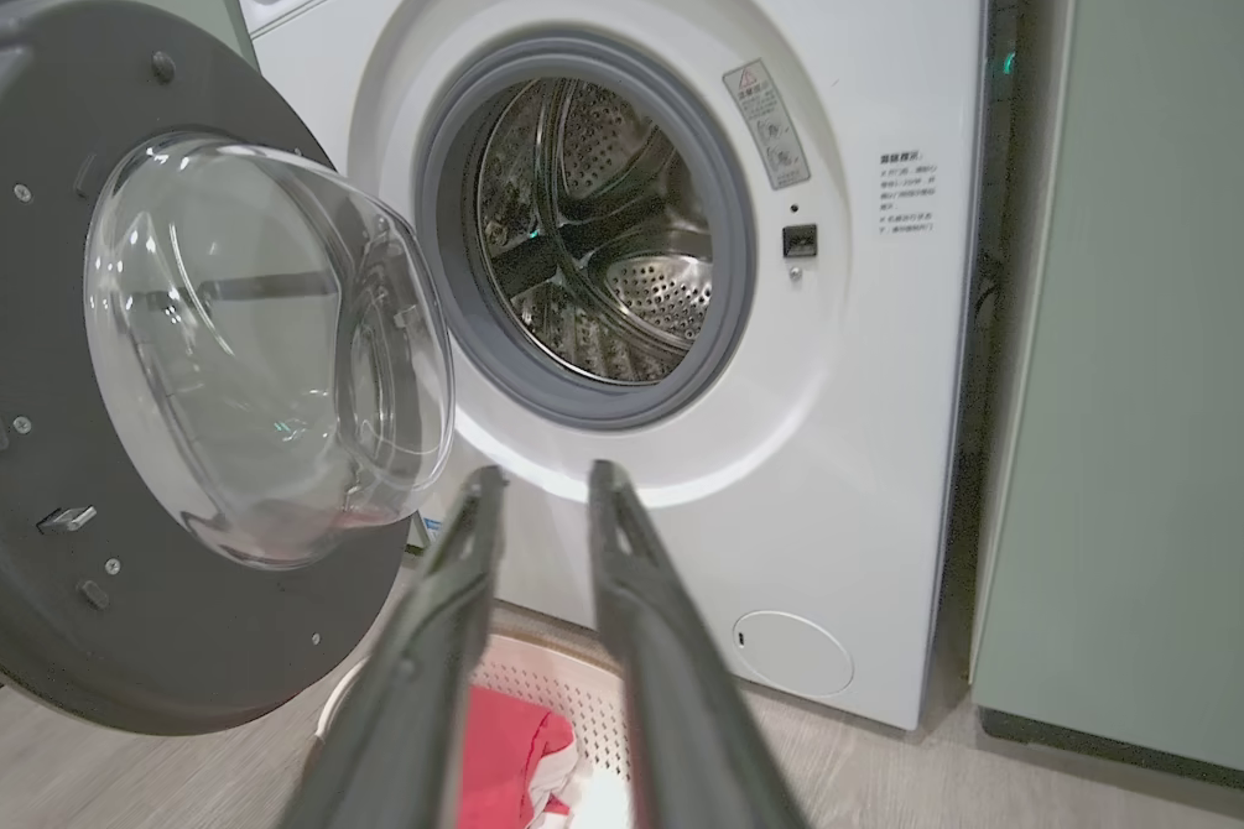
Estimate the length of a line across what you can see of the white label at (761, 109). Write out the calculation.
Physical size ≈ 8.2 cm
Edge pixels: (742, 67), (795, 183)
Size in the image = sqrt((795 - 742)^2 + (183 - 67)^2) = 128 px
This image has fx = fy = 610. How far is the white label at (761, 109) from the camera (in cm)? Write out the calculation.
Distance from the camera = focal length * physical size / size in the image = 610 * 8.2 / 128 = 39.1 cm
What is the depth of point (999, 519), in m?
0.424
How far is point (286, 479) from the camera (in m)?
0.355
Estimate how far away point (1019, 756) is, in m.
0.537
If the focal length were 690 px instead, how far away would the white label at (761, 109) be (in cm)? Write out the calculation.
Distance from the camera = focal length * physical size / size in the image = 690 * 8.2 / 128 = 44.2 cm
